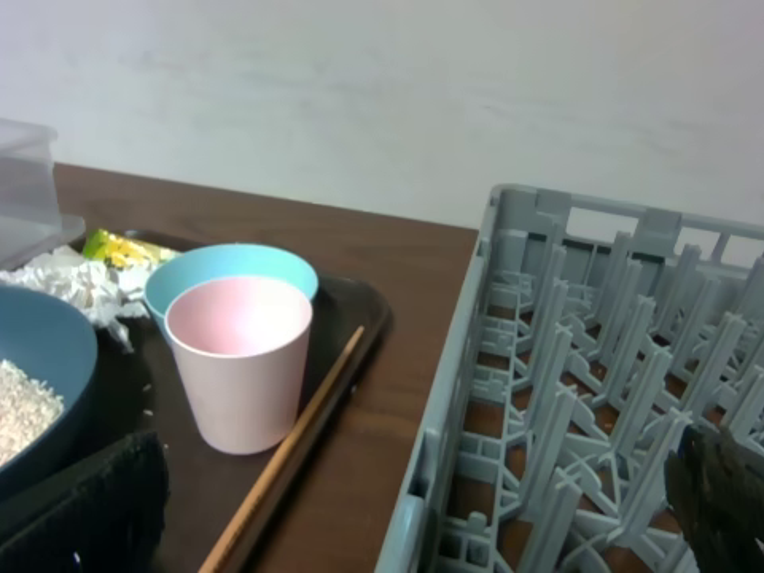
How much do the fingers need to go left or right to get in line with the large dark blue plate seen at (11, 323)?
Left by 0.251 m.

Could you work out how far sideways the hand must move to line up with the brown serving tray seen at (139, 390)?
Left by 0.175 m.

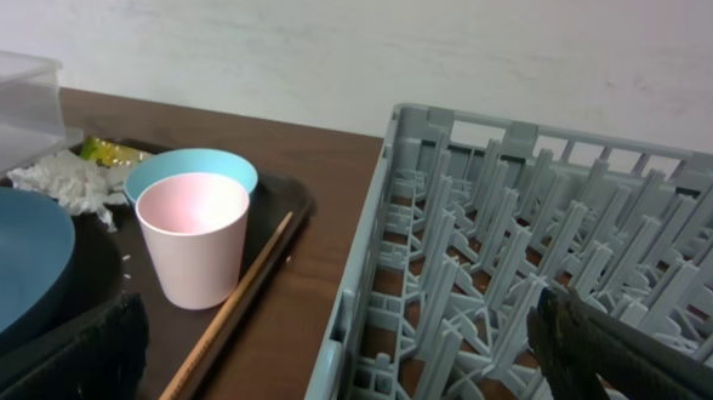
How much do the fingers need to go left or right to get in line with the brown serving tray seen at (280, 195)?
Left by 0.059 m.

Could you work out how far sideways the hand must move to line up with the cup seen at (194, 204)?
Left by 0.108 m.

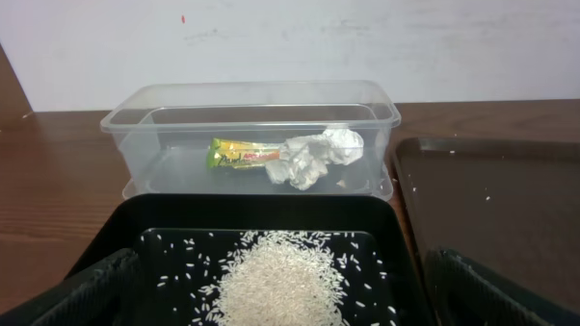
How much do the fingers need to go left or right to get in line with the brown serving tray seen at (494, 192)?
Right by 0.253 m.

